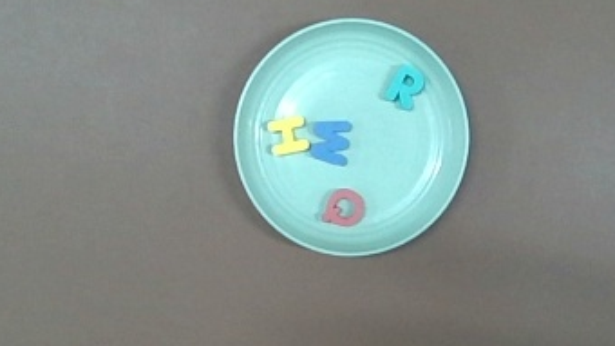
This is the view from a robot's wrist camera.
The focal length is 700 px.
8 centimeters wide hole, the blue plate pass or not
no

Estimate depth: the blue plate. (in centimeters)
Depth: 61.7 centimeters.

